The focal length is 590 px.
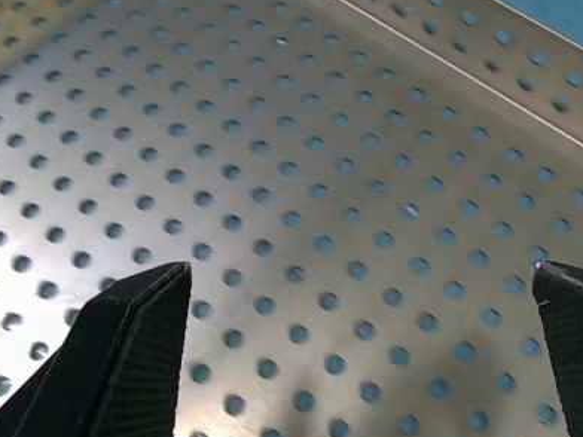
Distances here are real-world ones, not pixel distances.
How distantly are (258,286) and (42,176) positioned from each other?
9.6 centimetres

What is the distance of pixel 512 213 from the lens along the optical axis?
0.22m

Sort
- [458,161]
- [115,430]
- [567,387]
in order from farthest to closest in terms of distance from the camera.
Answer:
[458,161] > [567,387] > [115,430]

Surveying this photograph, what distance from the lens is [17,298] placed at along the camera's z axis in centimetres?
20.5

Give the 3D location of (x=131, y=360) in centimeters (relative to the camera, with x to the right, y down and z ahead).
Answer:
(-2.0, 1.8, 7.3)

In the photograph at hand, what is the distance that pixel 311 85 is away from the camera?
24.6cm

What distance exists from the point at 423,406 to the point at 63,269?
0.437 feet

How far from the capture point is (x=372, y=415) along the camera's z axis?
18.9 cm

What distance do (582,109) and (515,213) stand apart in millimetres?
49

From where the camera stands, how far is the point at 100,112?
9.57 inches

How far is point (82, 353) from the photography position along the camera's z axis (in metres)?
0.07

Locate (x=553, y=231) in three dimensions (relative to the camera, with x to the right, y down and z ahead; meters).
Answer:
(0.097, 0.005, 0.217)

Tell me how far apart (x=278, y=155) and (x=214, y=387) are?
3.59 inches

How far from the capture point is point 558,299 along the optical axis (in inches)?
3.76

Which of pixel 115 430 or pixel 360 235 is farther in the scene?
pixel 360 235

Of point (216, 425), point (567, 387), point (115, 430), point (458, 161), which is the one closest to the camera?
point (115, 430)

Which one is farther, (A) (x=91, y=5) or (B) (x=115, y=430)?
(A) (x=91, y=5)

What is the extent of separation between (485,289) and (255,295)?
0.08m

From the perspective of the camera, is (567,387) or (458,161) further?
(458,161)

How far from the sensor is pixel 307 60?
254 mm

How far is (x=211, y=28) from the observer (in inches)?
10.30

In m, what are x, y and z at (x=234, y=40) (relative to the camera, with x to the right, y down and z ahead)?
(-0.025, -0.078, 0.258)

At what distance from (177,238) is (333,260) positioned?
58mm
